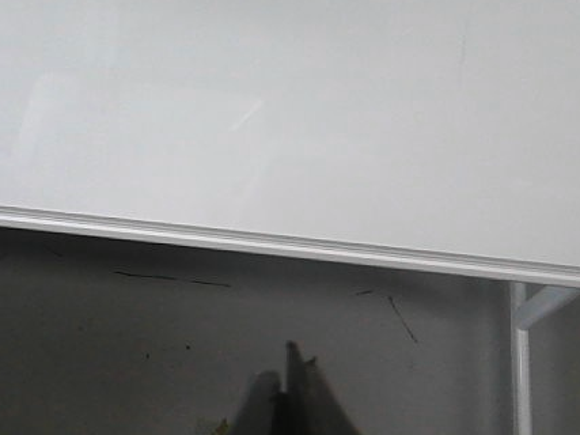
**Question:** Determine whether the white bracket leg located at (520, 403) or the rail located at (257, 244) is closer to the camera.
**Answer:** The rail

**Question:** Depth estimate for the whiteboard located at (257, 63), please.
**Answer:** 39.0 centimetres

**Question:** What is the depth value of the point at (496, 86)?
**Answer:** 38.6 centimetres

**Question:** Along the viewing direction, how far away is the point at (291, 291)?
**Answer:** 114.3 centimetres

